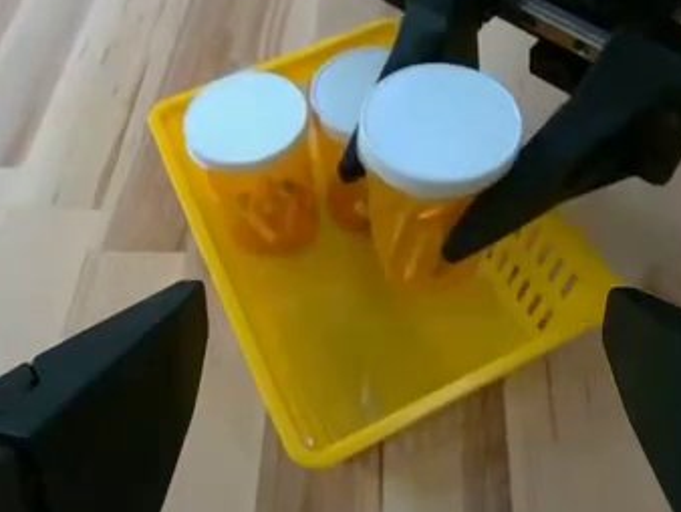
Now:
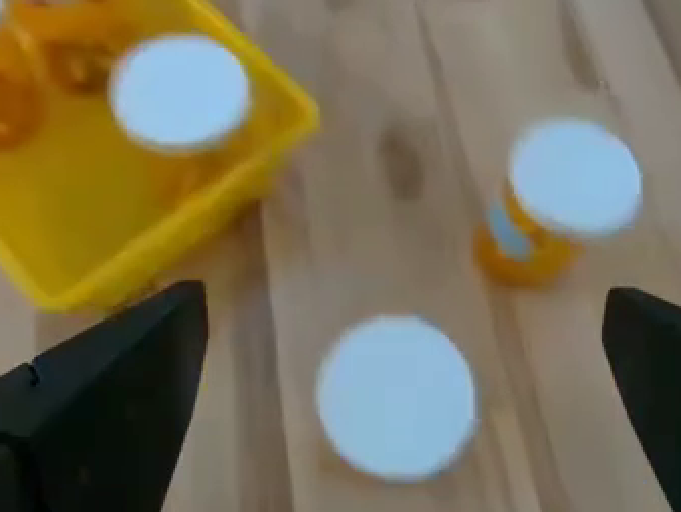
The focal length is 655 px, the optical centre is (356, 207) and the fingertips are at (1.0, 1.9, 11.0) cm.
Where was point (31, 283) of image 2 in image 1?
[286, 421]
